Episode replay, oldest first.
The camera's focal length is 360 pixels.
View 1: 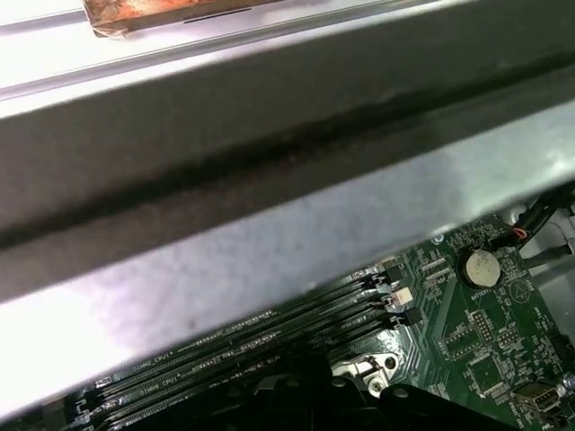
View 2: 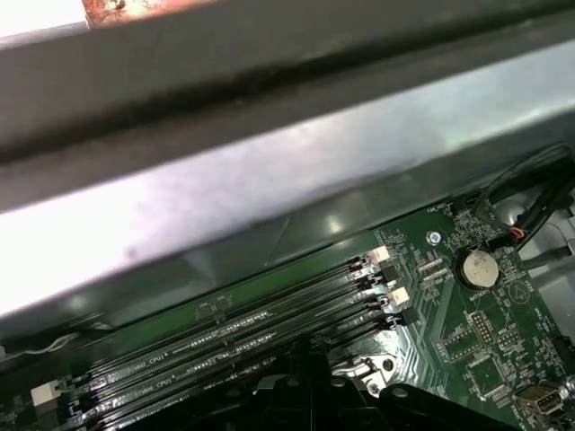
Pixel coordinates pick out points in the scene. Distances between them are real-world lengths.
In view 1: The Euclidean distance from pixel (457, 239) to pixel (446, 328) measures 4.8cm.
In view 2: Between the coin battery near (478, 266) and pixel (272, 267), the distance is 10.8cm.
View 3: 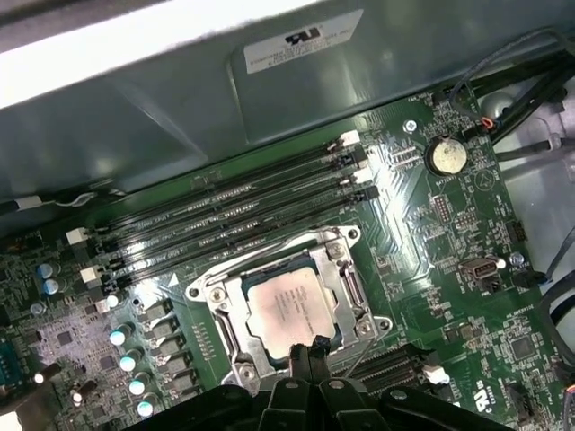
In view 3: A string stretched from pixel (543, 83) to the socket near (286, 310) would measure 20.8cm.
